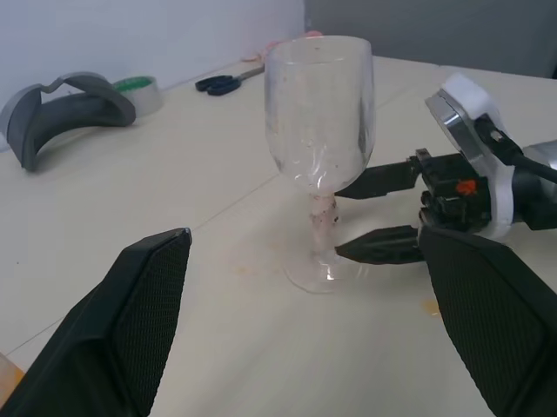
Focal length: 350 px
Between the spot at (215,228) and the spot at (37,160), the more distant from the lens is the spot at (37,160).
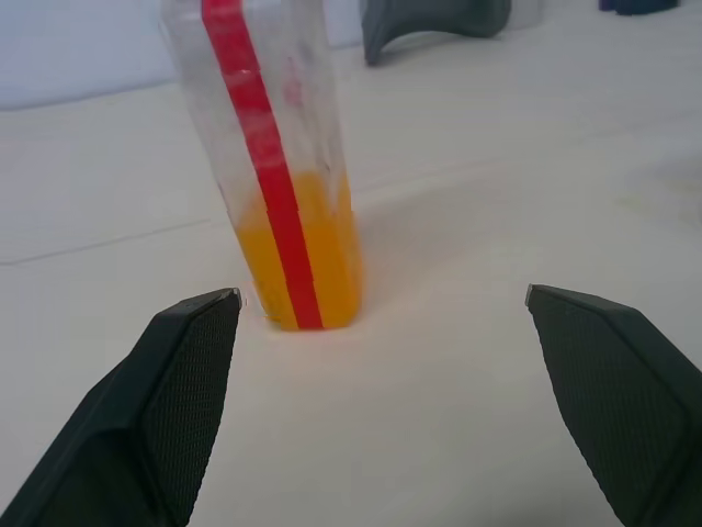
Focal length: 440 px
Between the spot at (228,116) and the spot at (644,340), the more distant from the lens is the spot at (228,116).
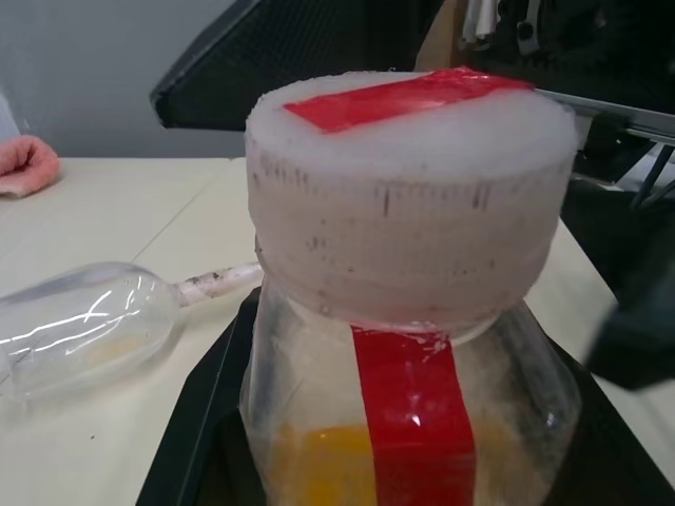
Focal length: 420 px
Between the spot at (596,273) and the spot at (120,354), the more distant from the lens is the spot at (596,273).
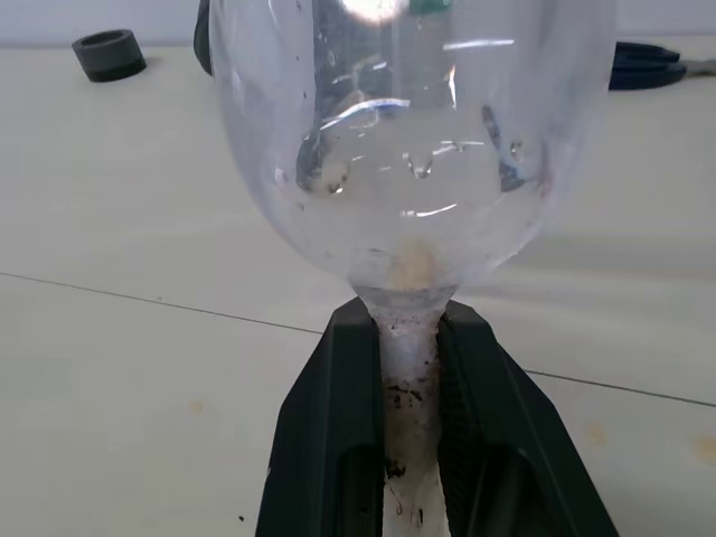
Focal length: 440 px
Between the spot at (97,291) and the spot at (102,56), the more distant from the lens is the spot at (102,56).
